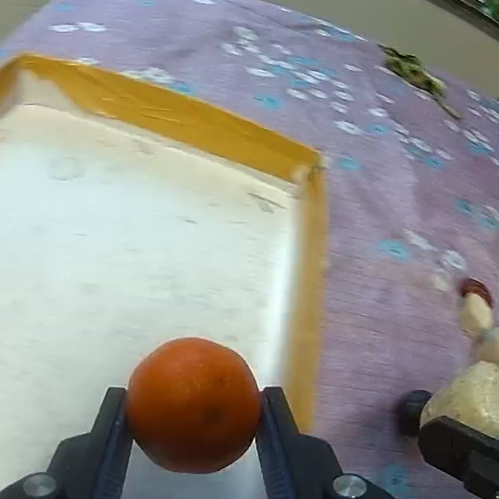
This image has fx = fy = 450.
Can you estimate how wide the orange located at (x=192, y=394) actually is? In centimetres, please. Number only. 3.4
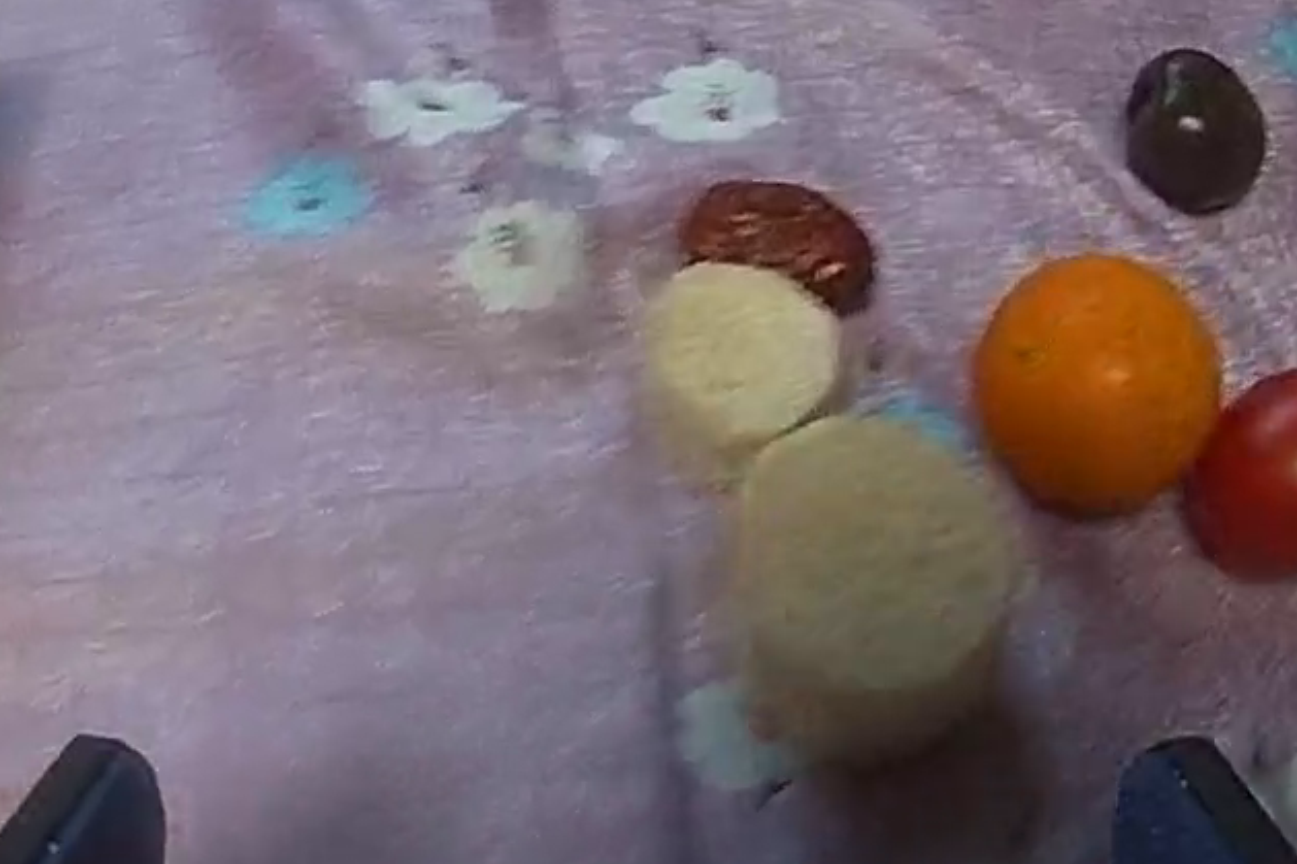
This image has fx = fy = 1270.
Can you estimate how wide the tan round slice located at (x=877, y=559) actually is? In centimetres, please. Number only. 3.2
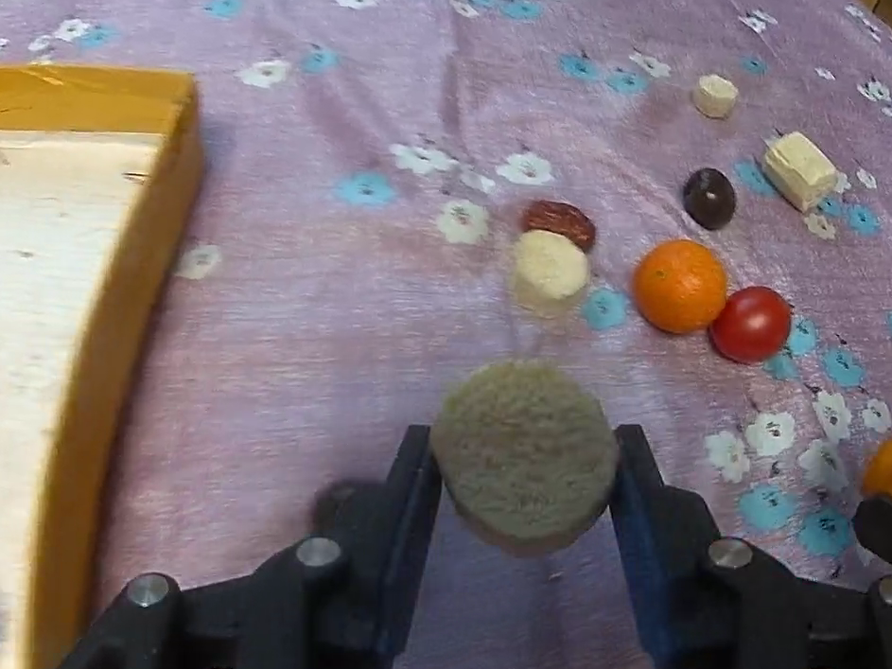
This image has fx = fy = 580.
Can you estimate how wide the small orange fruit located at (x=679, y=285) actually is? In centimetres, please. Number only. 3.4
